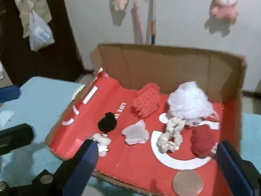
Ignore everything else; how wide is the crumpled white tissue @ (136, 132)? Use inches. 1.9 in
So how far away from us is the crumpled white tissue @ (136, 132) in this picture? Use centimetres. 35.5 cm
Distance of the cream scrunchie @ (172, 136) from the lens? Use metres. 0.346 m
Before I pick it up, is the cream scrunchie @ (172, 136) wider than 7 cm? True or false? False
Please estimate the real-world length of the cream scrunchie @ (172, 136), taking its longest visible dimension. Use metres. 0.073 m
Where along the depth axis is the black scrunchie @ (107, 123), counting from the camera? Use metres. 0.372 m
